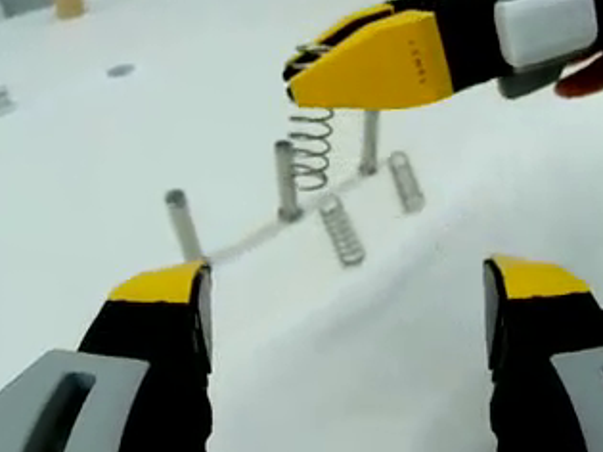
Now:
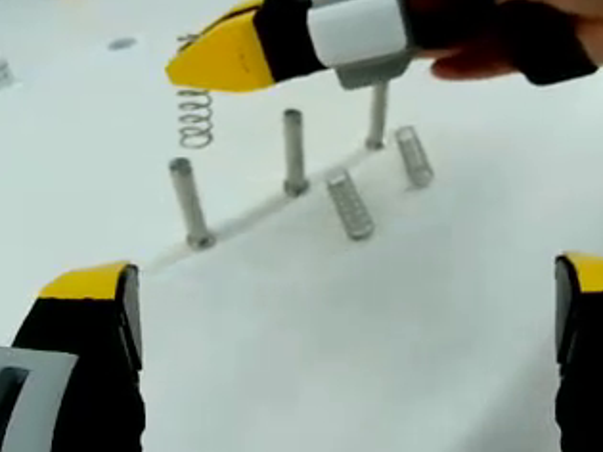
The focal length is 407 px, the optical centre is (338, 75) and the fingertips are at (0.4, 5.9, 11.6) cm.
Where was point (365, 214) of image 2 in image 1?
[358, 240]
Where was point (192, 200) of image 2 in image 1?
[187, 230]
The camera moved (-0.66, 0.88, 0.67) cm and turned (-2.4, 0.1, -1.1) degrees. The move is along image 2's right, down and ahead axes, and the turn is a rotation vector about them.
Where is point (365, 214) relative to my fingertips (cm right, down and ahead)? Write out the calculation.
In image 1: (358, 240)
Lens distortion: too large to triangulate
Depth ≈ 23.4 cm
Right of the camera ≈ 1.6 cm
Down from the camera ≈ 8.3 cm
From the fingertips = (right, down, depth) - fingertips = (1.6, 8.3, 23.4) - (0.4, 5.9, 11.6) = (1.2, 2.4, 11.8) cm
Between the fingers? no
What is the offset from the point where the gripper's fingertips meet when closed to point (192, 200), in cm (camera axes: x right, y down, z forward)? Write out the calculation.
In image 1: (187, 230)
Lens distortion: too large to triangulate
Depth ≈ 19.3 cm
Right of the camera ≈ -7.5 cm
Down from the camera ≈ 6.4 cm
From the fingertips = (right, down, depth) - fingertips = (-7.5, 6.4, 19.3) - (0.4, 5.9, 11.6) = (-7.9, 0.5, 7.7) cm
Between the fingers? no
